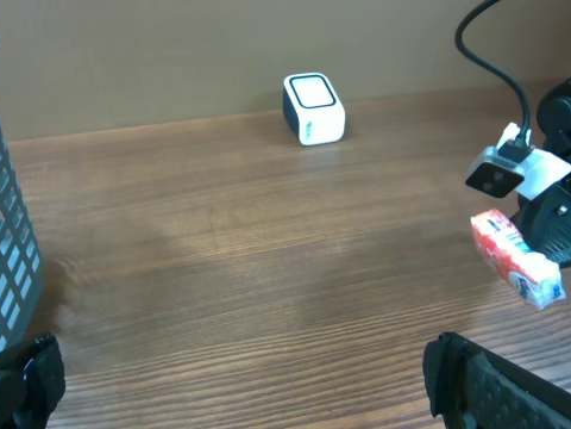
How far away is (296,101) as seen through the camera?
2.269 feet

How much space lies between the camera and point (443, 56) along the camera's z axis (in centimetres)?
86.8

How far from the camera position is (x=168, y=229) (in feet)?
1.745

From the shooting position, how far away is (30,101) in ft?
2.132

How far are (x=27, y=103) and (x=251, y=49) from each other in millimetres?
419

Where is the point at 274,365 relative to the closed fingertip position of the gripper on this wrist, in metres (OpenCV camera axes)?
(-0.003, 0.120, 0.301)

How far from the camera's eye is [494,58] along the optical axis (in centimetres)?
91.6

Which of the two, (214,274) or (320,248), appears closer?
(214,274)

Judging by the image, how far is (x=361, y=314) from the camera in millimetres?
450

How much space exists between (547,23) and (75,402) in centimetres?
112.2

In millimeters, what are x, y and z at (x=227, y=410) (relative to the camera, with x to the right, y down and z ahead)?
(-55, 185, 358)

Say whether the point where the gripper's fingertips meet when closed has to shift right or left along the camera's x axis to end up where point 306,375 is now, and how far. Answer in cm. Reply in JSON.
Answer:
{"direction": "right", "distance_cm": 3.0}

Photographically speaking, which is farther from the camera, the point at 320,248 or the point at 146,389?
the point at 320,248

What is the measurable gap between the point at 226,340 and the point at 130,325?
0.109 meters

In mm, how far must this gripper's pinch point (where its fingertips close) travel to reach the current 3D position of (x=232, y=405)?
307

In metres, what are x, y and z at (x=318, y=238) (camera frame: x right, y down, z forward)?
(0.043, 0.034, 0.537)

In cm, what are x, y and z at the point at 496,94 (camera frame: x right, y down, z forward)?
(47.8, -27.3, 92.1)

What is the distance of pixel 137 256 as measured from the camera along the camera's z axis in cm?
49.0

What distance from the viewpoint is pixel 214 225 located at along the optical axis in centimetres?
54.2

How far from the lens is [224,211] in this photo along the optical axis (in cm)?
56.8

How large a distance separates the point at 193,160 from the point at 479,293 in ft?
1.548

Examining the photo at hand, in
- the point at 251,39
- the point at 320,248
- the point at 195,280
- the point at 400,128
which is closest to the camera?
the point at 195,280

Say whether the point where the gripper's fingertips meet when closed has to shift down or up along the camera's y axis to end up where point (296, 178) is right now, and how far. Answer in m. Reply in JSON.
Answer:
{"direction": "up", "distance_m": 0.093}

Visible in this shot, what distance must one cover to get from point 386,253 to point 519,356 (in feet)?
0.589

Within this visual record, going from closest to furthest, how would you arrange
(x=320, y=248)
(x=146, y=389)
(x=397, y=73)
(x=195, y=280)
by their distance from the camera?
(x=146, y=389)
(x=195, y=280)
(x=320, y=248)
(x=397, y=73)

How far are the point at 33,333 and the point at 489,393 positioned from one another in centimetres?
46.0

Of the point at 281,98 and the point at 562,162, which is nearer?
the point at 562,162
